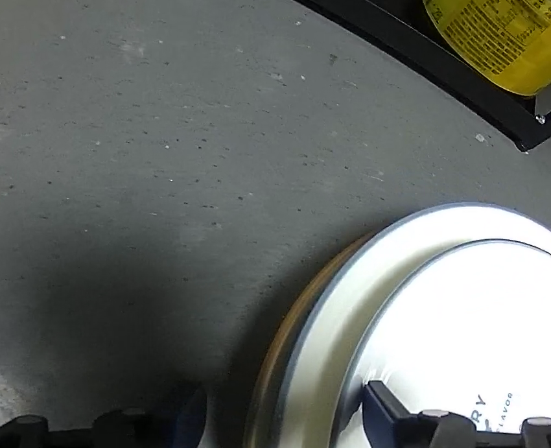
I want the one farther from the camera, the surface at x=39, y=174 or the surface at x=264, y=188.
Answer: The surface at x=264, y=188
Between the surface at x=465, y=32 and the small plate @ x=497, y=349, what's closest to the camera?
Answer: The small plate @ x=497, y=349
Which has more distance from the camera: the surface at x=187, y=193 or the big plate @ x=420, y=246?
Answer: The surface at x=187, y=193
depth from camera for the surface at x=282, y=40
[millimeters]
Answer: 245 millimetres
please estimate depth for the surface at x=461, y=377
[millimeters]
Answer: 178 millimetres
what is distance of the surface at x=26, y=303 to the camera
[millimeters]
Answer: 164 millimetres
